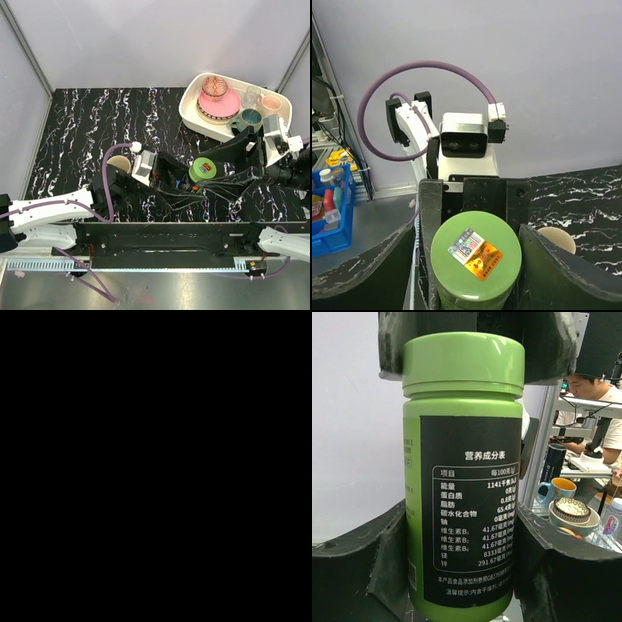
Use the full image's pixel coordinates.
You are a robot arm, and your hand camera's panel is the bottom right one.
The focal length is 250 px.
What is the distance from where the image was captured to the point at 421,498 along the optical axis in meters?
0.093

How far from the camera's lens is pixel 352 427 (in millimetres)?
624

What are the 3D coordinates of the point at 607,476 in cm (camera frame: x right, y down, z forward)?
(71.8, 5.2, 129.1)

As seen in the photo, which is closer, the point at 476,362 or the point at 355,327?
the point at 476,362

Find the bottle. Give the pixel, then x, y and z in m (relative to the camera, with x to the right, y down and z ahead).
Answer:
(463, 473), at (-0.001, 0.002, 0.086)

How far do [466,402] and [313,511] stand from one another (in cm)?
76.2

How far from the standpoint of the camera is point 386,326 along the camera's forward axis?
8.8 centimetres

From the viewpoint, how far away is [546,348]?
0.097 metres

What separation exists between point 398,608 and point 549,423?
0.693m

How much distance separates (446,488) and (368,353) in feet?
1.918

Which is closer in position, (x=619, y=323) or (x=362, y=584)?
(x=362, y=584)

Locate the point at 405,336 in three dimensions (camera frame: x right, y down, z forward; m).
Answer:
(-0.027, -0.058, 0.111)

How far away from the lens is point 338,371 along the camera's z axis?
567mm

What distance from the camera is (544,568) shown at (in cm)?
7.7

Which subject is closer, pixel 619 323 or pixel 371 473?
pixel 371 473

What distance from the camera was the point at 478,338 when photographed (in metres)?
0.080

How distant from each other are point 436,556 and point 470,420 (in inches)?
2.05

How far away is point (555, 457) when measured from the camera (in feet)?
3.088
